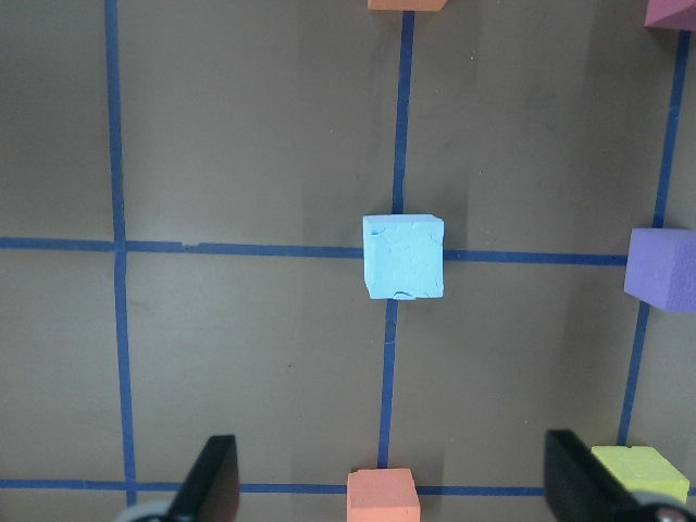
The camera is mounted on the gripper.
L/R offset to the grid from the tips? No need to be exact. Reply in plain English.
Estimate: 216 mm to the left.

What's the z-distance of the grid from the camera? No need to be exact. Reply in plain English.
Maybe 446 mm.

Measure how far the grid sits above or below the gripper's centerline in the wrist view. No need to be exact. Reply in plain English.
Shift 40 mm up to line up.

